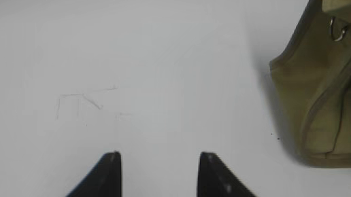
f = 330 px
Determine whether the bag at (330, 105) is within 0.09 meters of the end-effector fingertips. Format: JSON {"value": false}
